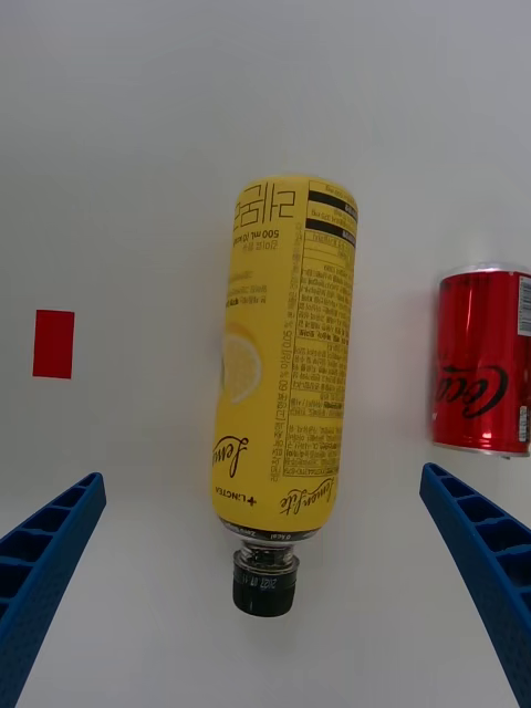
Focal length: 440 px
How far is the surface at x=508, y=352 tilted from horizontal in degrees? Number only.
15

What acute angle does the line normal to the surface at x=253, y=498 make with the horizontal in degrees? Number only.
64

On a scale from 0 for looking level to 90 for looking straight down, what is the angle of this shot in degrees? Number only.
77

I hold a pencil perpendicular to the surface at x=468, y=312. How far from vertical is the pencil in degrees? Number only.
53

